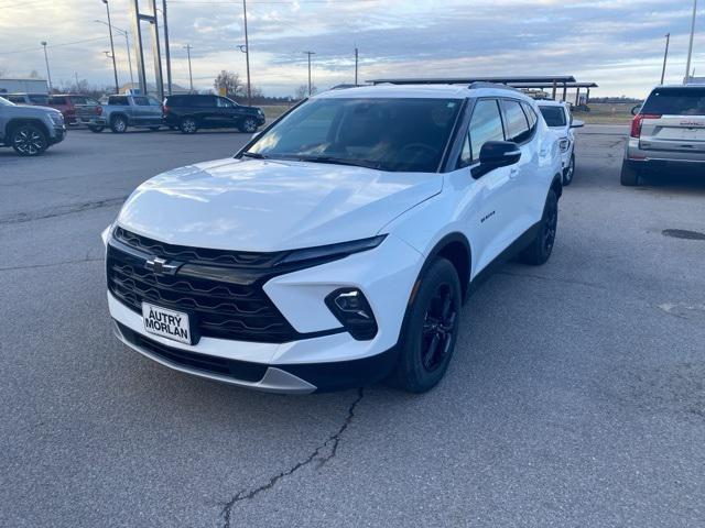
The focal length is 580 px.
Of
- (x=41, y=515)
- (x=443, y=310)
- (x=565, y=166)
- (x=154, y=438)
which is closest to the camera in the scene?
(x=41, y=515)

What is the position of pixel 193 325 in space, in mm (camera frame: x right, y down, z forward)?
(-797, 306, 2930)

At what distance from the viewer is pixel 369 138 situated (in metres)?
4.27

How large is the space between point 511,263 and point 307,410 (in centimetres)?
387

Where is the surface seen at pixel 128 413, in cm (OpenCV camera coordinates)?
(-128, 85, 333)

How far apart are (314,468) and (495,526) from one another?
90 cm

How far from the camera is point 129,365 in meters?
3.88

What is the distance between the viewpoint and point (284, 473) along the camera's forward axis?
2.85 meters

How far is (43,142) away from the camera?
1675 cm

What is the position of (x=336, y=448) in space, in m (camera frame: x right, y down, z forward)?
(-0.08, 0.96, 3.05)

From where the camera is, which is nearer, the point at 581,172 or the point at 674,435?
the point at 674,435

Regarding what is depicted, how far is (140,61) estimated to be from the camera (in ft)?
113

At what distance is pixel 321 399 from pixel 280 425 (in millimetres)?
354

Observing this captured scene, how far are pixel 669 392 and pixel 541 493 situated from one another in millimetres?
1474

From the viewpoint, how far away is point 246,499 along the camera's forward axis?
8.70ft

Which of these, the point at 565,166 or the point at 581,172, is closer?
the point at 565,166

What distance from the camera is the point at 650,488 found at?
2723 mm

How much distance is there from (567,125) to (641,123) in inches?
50.0

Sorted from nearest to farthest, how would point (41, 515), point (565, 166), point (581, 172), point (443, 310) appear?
point (41, 515)
point (443, 310)
point (565, 166)
point (581, 172)

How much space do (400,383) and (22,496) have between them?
1.94 m

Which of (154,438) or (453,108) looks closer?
(154,438)

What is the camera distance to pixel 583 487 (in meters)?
2.73

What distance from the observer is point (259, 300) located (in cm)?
277
